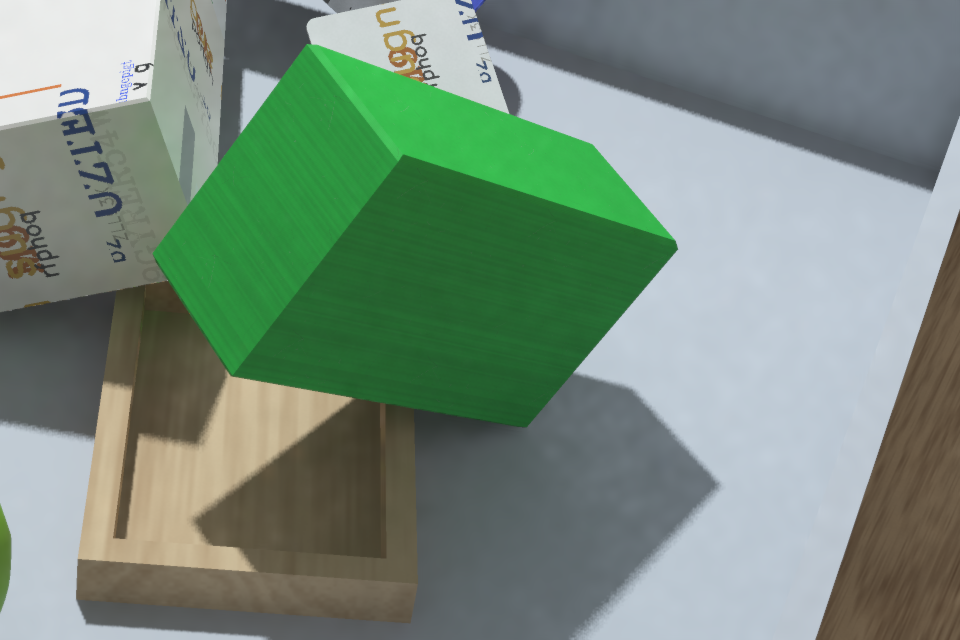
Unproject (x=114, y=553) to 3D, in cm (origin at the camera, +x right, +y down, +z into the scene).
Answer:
(-8.9, 5.7, 52.2)

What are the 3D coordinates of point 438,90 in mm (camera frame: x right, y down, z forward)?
(-11, -58, 545)

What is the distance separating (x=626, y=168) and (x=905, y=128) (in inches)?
3.92

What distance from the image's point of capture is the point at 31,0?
0.597 metres

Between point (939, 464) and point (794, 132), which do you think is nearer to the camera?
point (939, 464)

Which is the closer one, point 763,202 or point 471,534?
point 471,534

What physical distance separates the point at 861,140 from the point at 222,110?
21.8cm

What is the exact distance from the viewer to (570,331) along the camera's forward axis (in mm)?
577

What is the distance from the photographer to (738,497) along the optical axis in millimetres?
592

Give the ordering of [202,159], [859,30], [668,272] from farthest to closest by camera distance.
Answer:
[859,30]
[668,272]
[202,159]

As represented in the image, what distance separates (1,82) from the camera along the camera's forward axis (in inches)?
22.35

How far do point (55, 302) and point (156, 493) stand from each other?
0.084 m

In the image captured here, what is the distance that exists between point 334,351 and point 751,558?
131mm

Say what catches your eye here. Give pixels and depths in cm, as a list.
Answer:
- block (408, 246): 51.2 cm

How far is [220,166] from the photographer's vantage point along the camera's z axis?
52.3 centimetres

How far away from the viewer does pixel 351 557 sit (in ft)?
1.747

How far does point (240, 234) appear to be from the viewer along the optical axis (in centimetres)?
51.6

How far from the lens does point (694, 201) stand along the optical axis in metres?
0.698
